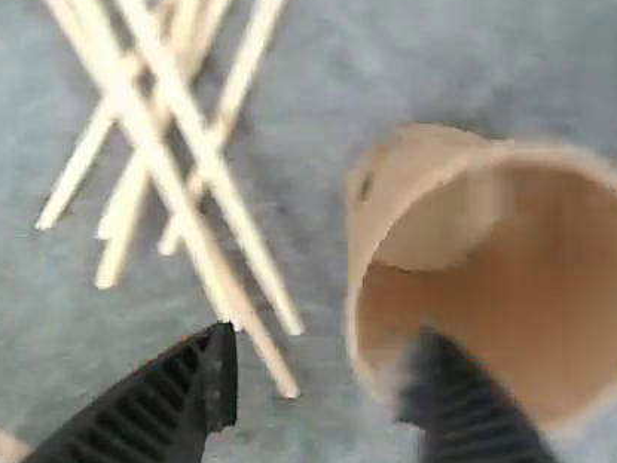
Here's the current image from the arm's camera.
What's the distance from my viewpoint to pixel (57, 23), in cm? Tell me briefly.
The z-distance from the camera to pixel (57, 23) is 21.1 cm.
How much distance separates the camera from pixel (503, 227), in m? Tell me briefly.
Relative to the camera, pixel (503, 227) sits at a depth of 0.239 m.
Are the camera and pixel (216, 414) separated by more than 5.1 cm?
yes
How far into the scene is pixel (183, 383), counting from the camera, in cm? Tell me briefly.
In camera coordinates, pixel (183, 383) has a depth of 11.7 cm.
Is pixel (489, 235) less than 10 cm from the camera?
no
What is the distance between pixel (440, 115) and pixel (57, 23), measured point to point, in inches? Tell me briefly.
As the crow flies, pixel (440, 115) to pixel (57, 23) is 5.1 in.
